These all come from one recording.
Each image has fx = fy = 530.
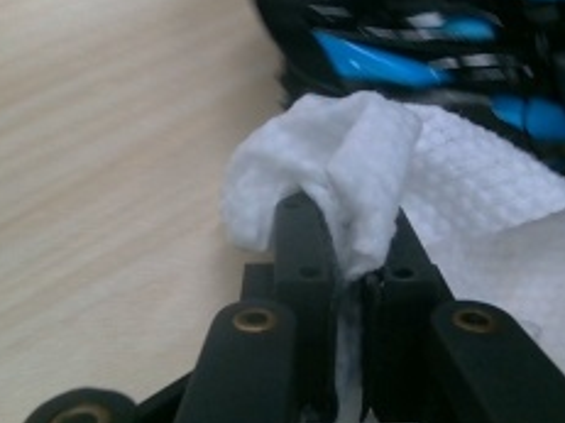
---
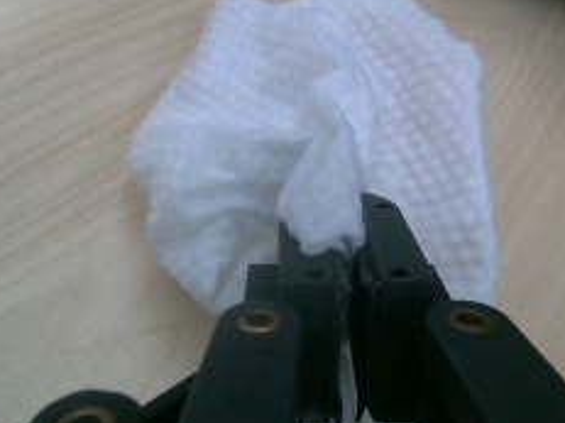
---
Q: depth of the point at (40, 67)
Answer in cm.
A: 14.2
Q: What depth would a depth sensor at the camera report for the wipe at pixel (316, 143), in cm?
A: 10.3
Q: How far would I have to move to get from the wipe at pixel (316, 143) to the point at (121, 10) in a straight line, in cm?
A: 9.2
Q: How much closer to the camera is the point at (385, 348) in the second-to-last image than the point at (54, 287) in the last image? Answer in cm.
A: 4.2
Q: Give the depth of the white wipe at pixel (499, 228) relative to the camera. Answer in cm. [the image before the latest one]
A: 10.1
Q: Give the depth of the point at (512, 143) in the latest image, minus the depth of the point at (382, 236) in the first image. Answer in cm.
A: 10.1
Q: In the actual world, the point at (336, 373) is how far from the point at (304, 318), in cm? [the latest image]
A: 1.0
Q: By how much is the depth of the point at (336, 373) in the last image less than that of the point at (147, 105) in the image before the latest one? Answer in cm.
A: 5.2
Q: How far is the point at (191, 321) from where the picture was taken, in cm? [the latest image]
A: 11.3
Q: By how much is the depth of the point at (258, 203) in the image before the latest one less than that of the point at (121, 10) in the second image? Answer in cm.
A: 6.6
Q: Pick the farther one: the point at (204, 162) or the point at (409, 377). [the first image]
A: point at (204, 162)
